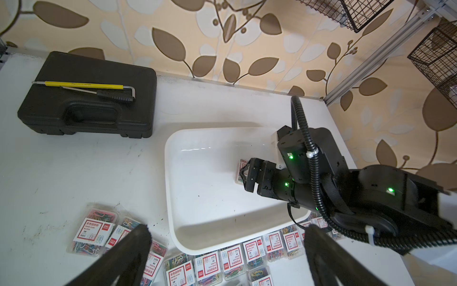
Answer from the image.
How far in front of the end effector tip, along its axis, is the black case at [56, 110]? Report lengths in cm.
Around 25.2 cm

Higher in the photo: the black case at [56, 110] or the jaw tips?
The black case at [56, 110]

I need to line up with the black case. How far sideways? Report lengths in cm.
34.8 cm to the left

